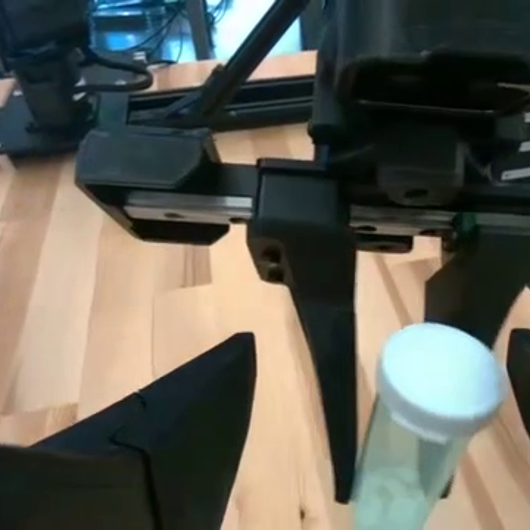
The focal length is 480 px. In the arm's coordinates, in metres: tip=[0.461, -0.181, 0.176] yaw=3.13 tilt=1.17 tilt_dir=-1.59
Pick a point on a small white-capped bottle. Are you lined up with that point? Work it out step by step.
Small white-capped bottle: at (442, 380)
Spot straight below the gripper: (381, 352)
Gap right in the image ~ 0.011 m
Gap up in the image ~ -0.012 m
Image right, in the arm's axes = (cos(yaw), sin(yaw)) = (cos(3.13), sin(3.13)) = (-1.000, 0.012)
Image up, in the arm's axes = (-sin(yaw), cos(yaw)) = (-0.012, -1.000)
Move = gap right * image right + gap up * image up = 0.011 * (-1.000, 0.012) + (-0.012) * (-0.012, -1.000) = (-0.011, 0.012) m
New position = tip + move = (0.461, -0.181) + (-0.011, 0.012) = (0.450, -0.169) m
Distance to move = sqrt((-0.011)**2 + 0.012**2) = 0.016 m
Lined up (within 0.02 m)? 0.016 < 0.02, so yes
